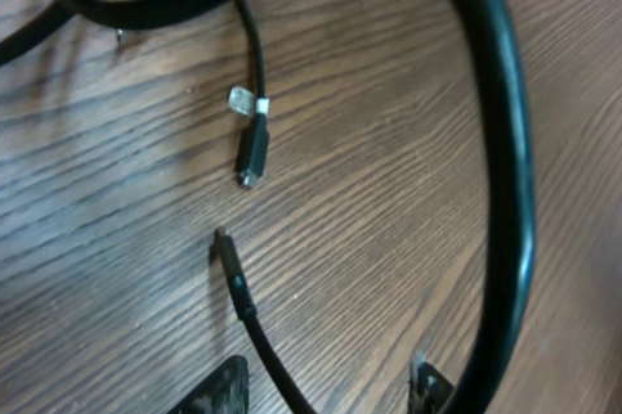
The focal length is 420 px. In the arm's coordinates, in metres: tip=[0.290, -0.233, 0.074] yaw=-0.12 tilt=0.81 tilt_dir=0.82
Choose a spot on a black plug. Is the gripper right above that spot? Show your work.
Black plug: at (251, 156)
Spot straight below the gripper: (219, 346)
Gap right in the image ~ 0.009 m
Gap up in the image ~ 0.081 m
Image right, in the arm's axes = (cos(yaw), sin(yaw)) = (cos(-0.12), sin(-0.12)) = (0.993, -0.120)
Image up, in the arm's axes = (-sin(yaw), cos(yaw)) = (0.120, 0.993)
Move = gap right * image right + gap up * image up = 0.009 * (0.993, -0.120) + 0.081 * (0.120, 0.993) = (0.019, 0.079) m
Goal = tip + move = (0.290, -0.233) + (0.019, 0.079) = (0.309, -0.154) m
Length of the move = sqrt(0.019**2 + 0.079**2) = 0.081 m
Lined up (within 0.02 m)? 0.081 >= 0.02, so no
